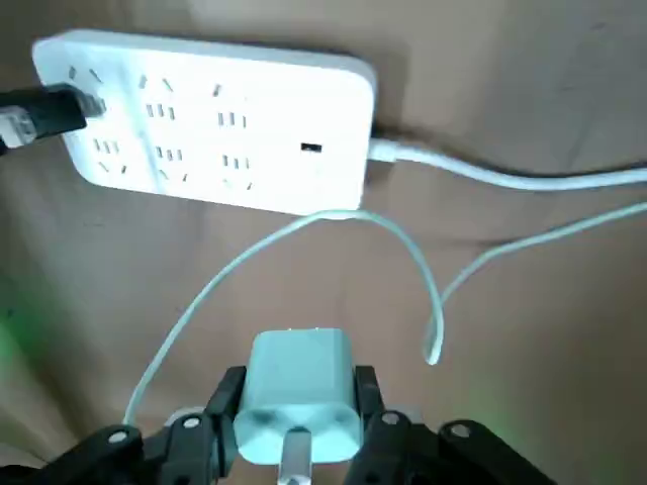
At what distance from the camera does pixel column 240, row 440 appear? Maybe 12.9 cm.
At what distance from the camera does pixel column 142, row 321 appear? Maybe 38.8 cm.
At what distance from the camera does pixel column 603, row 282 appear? Maybe 27.4 cm.
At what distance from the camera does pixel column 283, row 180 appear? Maybe 22.7 cm.
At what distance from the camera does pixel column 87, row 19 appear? Maybe 21.5 cm.
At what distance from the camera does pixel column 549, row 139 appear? Maybe 21.8 cm.
